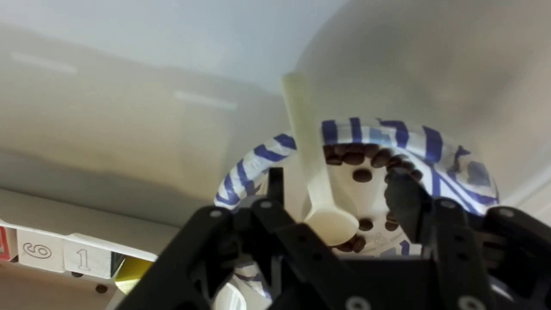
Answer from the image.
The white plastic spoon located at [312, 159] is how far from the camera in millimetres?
Close to 134 mm.
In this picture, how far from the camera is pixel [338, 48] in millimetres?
Estimated at 146 mm.
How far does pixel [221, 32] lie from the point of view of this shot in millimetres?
It's roughly 147 mm from the lens.
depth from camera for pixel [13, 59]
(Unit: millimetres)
Depth: 163 mm.
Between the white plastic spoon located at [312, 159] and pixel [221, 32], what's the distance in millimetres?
My estimate is 73 mm.
